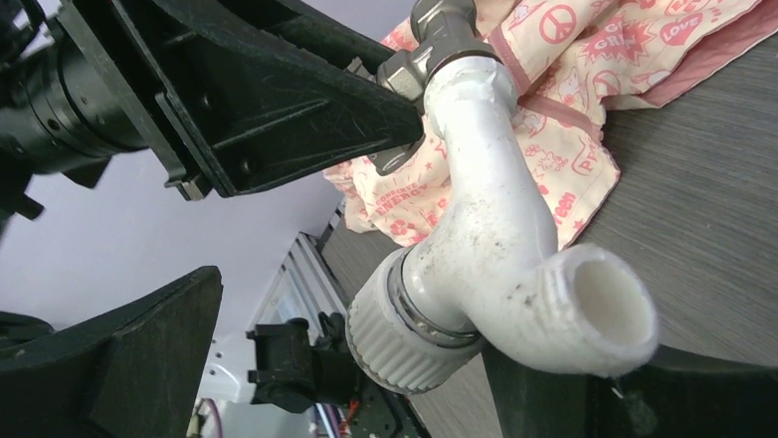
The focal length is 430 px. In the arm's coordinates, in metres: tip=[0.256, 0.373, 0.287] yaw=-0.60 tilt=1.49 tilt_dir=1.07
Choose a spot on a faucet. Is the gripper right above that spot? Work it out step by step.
Faucet: at (481, 287)
Going straight down, the gripper lands at: (657, 383)
Gap right in the picture: about 0.067 m (measured in the arm's xy plane; from this camera angle, the point appears left of the landing spot)
Gap up in the picture: about -0.033 m (measured in the arm's xy plane; from this camera angle, the point appears above the landing spot)
Picture right, in the arm's axes = (cos(yaw), sin(yaw)) = (cos(-0.60), sin(-0.60)) = (0.825, -0.565)
Picture up, in the arm's axes = (-sin(yaw), cos(yaw)) = (0.565, 0.825)
Move = gap right * picture right + gap up * picture up = 0.067 * (0.825, -0.565) + (-0.033) * (0.565, 0.825) = (0.037, -0.065) m
Goal = tip + move = (0.256, 0.373) + (0.037, -0.065) = (0.293, 0.308) m
Distance to move = sqrt(0.037^2 + (-0.065)^2) = 0.075 m
Lined up (within 0.02 m)? 0.075 >= 0.02, so no
